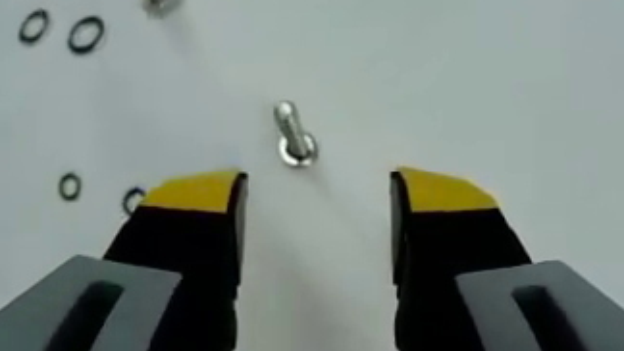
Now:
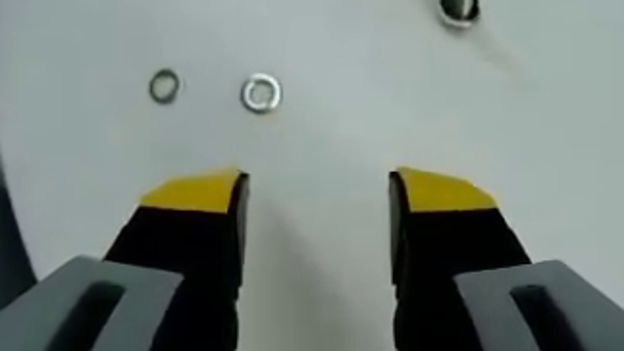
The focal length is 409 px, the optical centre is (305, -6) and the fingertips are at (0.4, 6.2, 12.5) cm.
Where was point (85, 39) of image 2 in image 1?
[11, 133]
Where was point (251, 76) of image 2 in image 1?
[133, 185]
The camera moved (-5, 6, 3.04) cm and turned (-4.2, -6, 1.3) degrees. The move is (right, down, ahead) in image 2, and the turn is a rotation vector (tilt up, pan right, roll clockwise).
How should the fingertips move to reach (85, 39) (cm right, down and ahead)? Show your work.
Same point in image 1: (11, 133)
Lens distortion: too large to triangulate
Estimated depth ≈ 22.4 cm
Right of the camera ≈ -13.5 cm
Down from the camera ≈ 2.8 cm
Offset = (right, down, depth) - fingertips = (-13.5, 2.8, 22.4) - (0.4, 6.2, 12.5) = (-13.9, -3.4, 9.9) cm
Would closing now pinch that exact spot? no
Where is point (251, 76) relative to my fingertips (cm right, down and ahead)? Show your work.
Same point in image 1: (133, 185)
Lens distortion: too large to triangulate
Estimated depth ≈ 18.9 cm
Right of the camera = (x - centre x) * depth / focal length = (251 - 305) * 18.9 / 409 = -2.5 cm
Down from the camera = (y - centre y) * depth / focal length = (76 - (-6)) * 18.9 / 409 = 3.8 cm
Offset = (right, down, depth) - fingertips = (-2.5, 3.8, 18.9) - (0.4, 6.2, 12.5) = (-2.9, -2.4, 6.4) cm
Would closing now pinch that exact spot? no
